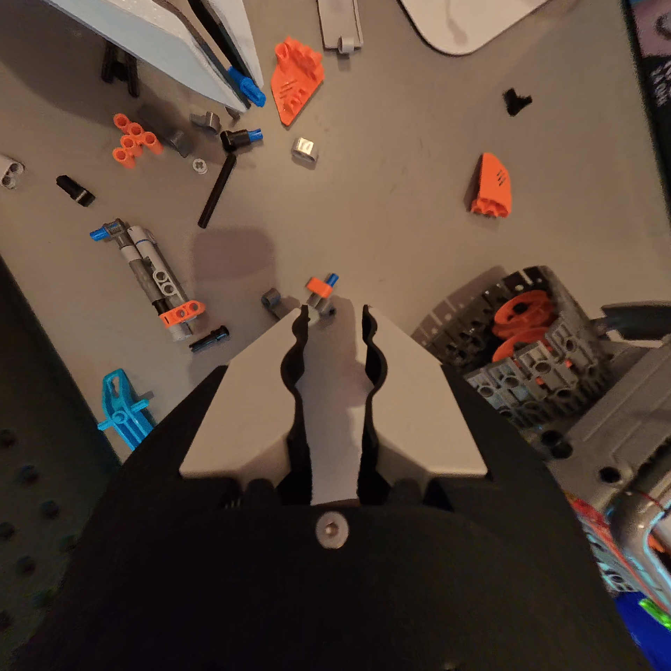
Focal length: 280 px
depth of the spot at pixel (124,144) - 157 millimeters
depth of the spot at pixel (67,517) - 150 millimeters
depth of the spot at pixel (65,276) - 162 millimeters
depth of the spot at pixel (42,499) - 147 millimeters
depth of the spot at pixel (274,422) - 73 millimeters
depth of the spot at pixel (670,610) - 90 millimeters
